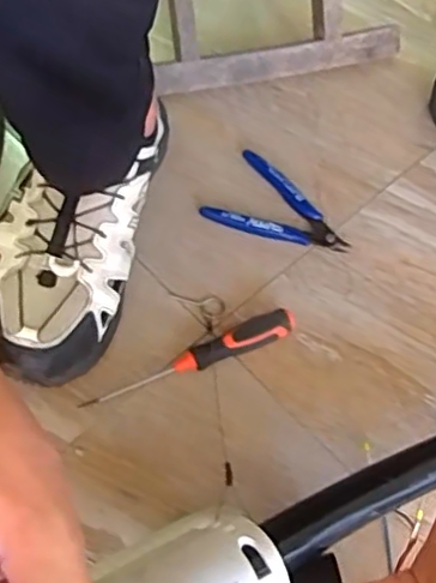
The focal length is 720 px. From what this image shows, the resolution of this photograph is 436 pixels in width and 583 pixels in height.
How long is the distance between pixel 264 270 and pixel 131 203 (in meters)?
0.129

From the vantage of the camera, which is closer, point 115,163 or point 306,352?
point 115,163

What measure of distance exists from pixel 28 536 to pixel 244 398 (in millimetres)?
330

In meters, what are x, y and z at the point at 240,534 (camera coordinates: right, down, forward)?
(0.011, 0.125, 0.364)

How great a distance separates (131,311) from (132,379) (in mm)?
57

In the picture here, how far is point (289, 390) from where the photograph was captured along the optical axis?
53.6cm

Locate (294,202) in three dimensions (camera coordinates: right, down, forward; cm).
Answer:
(6.5, -7.5, 61.0)

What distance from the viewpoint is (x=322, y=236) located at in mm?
599

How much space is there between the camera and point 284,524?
406mm

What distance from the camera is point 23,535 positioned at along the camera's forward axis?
204 millimetres

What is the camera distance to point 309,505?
1.379 feet

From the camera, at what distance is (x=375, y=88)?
0.703 meters

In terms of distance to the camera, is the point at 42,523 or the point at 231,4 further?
the point at 231,4

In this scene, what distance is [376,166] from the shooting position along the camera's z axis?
0.651 meters

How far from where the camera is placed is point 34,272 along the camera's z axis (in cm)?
50.4

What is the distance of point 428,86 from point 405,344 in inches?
11.22

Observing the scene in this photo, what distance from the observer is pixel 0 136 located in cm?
62.5

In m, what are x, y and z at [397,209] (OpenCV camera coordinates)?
(0.155, -0.070, 0.620)

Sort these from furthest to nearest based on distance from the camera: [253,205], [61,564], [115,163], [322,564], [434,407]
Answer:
[253,205]
[434,407]
[115,163]
[322,564]
[61,564]

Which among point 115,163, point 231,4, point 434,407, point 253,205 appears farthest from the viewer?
point 231,4

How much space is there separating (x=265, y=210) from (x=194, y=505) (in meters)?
0.256

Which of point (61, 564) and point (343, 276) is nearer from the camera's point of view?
point (61, 564)

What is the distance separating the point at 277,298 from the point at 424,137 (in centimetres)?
23.6
